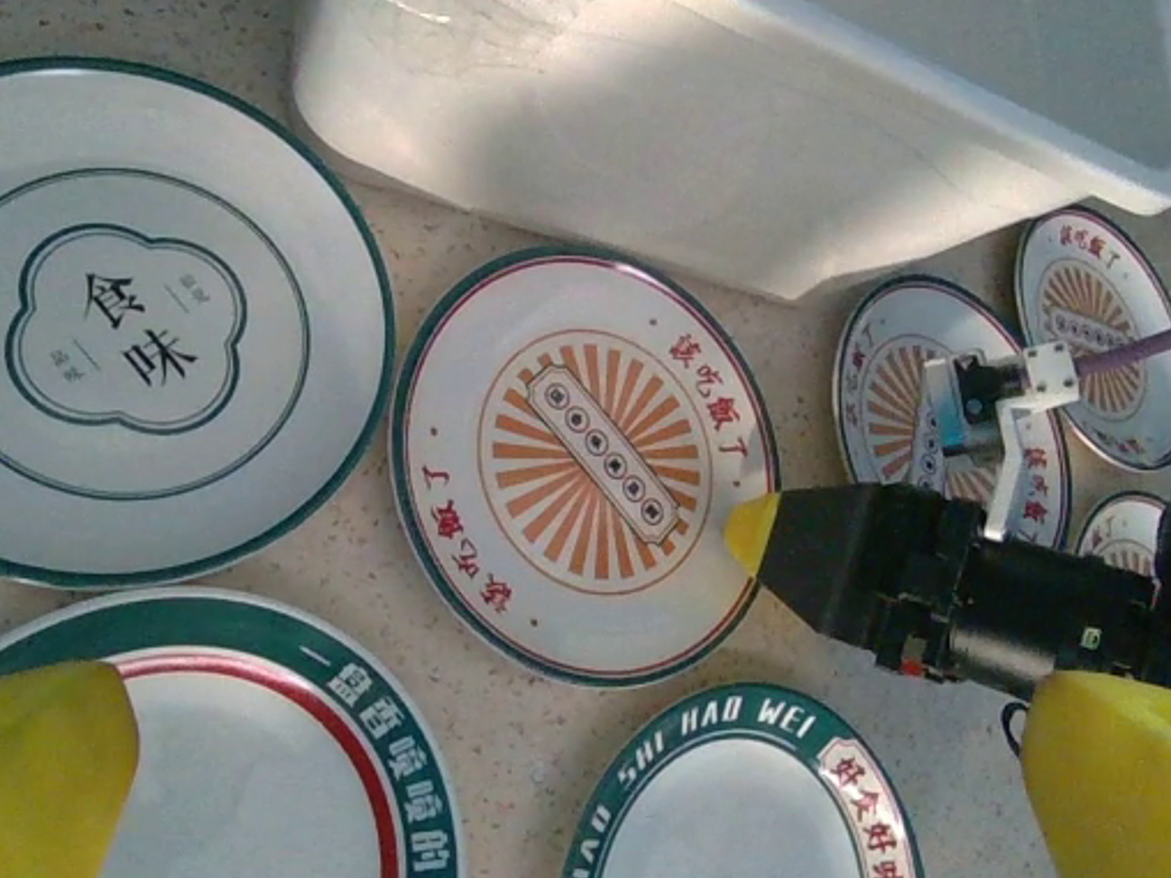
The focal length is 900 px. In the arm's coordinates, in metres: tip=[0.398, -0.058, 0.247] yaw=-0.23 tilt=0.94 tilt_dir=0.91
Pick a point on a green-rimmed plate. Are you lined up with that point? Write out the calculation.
Green-rimmed plate: at (289, 761)
Spot straight below the gripper: (211, 712)
Error right in the image ≈ 0.026 m
Error up in the image ≈ -0.015 m
Image right, in the arm's axes = (cos(yaw), sin(yaw)) = (cos(-0.23), sin(-0.23)) = (0.974, -0.228)
Image up, in the arm's axes = (-sin(yaw), cos(yaw)) = (0.228, 0.974)
Move = error right × image right + error up × image up = 0.026 × (0.974, -0.228) + (-0.015) × (0.228, 0.974) = (0.022, -0.021) m
Goal = tip + move = (0.398, -0.058) + (0.022, -0.021) = (0.420, -0.079) m
Distance to move = √(0.022² + (-0.021)²) = 0.030 m
Lined up (within 0.02 m)? 0.030 ≥ 0.02, so no
